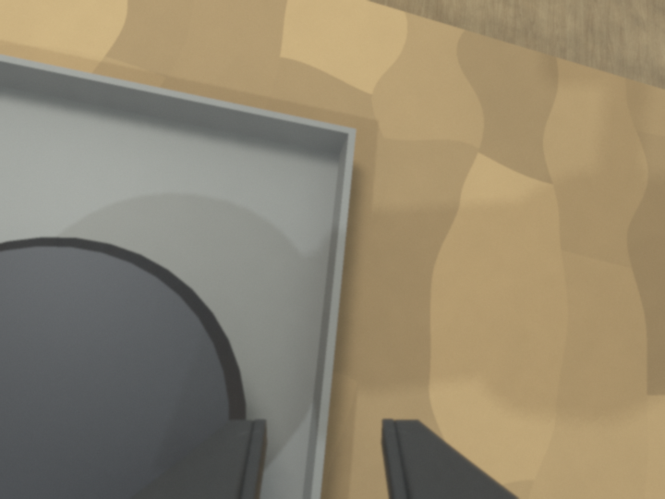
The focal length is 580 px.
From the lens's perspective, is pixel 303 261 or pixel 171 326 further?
pixel 303 261

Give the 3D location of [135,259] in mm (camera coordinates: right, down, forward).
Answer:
(-45, 2, 134)

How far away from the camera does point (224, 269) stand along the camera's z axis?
0.17m

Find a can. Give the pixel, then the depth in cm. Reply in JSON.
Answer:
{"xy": [103, 371], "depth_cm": 12.2}

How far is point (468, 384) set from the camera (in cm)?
17.8

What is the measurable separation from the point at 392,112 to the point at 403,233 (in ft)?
0.16

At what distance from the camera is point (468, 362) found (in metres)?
0.18

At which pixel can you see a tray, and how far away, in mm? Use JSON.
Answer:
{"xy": [200, 221], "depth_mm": 176}

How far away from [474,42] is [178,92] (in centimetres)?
12.3

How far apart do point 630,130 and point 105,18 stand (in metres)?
0.20

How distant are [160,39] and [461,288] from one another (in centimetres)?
13.3

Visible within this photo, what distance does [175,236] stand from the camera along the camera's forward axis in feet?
0.57

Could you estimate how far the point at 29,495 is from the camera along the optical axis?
0.11 m

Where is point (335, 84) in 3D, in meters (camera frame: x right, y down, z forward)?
(0.001, -0.059, 0.210)

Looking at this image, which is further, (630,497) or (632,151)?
(632,151)

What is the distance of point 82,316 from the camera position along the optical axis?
12.5cm

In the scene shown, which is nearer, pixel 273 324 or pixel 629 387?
pixel 273 324

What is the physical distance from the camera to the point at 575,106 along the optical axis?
0.756ft

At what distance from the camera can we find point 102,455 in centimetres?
11.6
